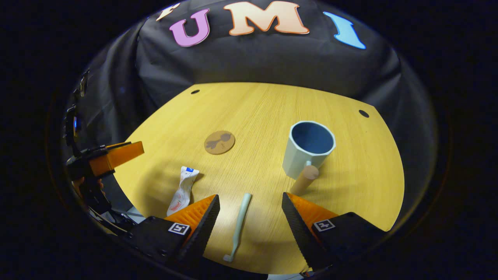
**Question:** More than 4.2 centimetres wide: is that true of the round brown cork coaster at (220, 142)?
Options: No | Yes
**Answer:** Yes

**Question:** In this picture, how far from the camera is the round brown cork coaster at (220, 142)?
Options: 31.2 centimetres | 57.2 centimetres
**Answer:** 31.2 centimetres

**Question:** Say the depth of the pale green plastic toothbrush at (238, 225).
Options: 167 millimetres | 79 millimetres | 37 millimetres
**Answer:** 167 millimetres

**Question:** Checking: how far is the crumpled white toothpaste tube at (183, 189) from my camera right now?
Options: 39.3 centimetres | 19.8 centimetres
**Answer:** 19.8 centimetres

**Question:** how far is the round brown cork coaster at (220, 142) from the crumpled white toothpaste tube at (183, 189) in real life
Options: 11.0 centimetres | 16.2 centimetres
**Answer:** 16.2 centimetres

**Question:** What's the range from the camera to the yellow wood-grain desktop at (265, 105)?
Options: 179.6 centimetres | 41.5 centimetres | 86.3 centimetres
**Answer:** 41.5 centimetres

